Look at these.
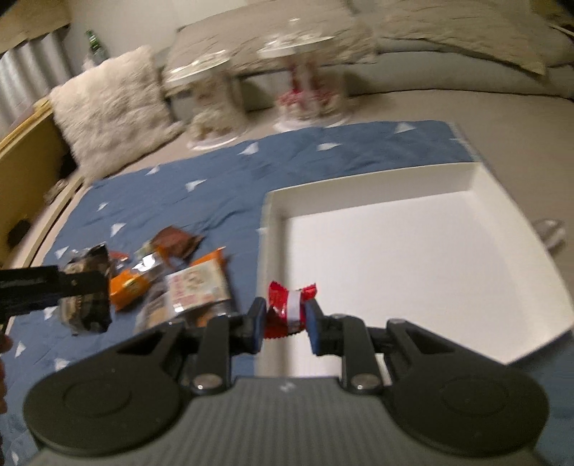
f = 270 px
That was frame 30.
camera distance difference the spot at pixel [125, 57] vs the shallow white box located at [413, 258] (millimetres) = 266
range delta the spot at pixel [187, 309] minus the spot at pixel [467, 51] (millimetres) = -266
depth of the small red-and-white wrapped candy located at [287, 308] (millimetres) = 128
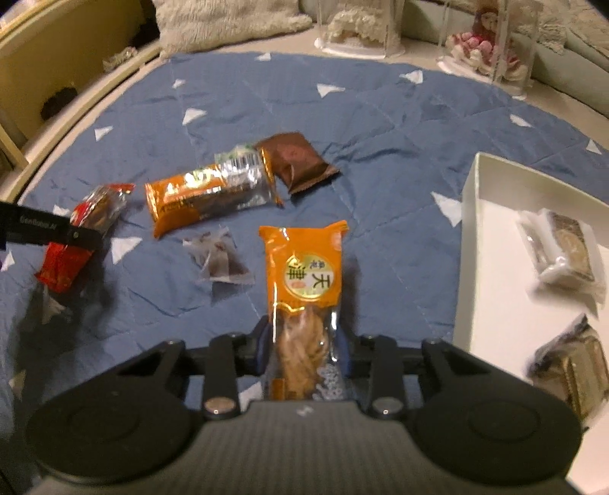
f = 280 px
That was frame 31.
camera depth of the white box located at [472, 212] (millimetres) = 183
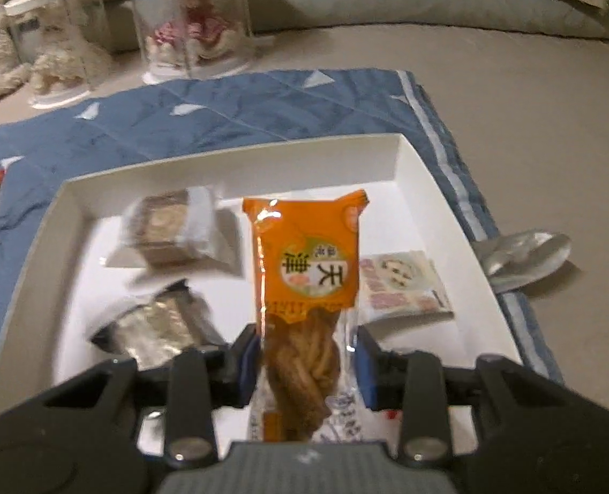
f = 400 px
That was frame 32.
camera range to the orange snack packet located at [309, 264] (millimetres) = 144
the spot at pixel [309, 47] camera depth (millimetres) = 652
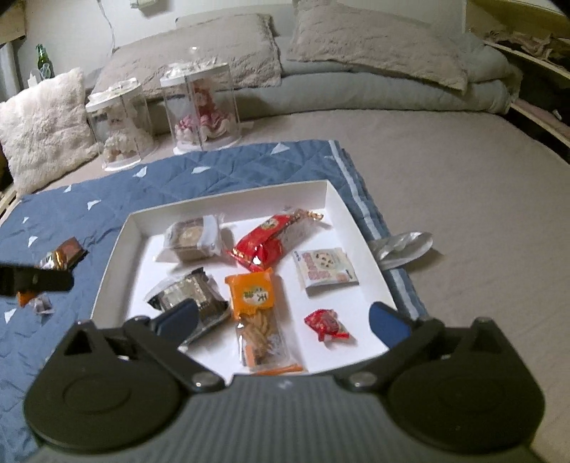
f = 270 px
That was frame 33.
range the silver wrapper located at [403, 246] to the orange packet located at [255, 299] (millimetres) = 210
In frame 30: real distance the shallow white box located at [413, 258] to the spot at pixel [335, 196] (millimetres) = 138
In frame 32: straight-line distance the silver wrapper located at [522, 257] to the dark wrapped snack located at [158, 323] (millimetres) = 279
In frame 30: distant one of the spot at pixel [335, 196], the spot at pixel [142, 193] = spot at pixel [142, 193]
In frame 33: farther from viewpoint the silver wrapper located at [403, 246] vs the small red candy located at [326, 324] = silver wrapper
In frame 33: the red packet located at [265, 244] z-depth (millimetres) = 329
